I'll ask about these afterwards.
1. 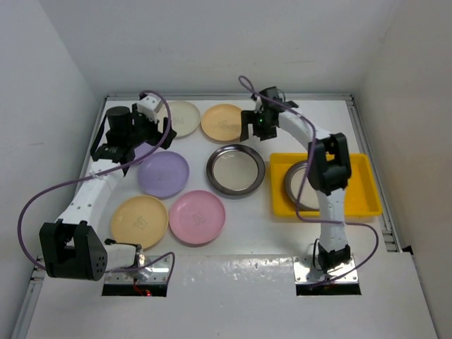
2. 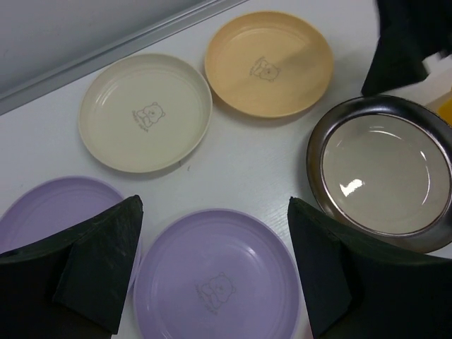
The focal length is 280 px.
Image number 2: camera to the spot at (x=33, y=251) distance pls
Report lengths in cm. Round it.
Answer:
8 centimetres
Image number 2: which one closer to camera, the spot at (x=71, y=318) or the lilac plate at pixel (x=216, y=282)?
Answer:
The spot at (x=71, y=318)
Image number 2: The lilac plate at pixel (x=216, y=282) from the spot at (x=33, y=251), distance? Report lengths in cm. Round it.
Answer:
30 centimetres
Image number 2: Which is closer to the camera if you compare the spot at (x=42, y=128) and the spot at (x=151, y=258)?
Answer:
The spot at (x=151, y=258)
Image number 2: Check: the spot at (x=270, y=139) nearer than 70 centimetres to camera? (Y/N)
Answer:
Y
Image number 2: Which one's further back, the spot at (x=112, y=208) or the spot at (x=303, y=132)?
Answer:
The spot at (x=303, y=132)
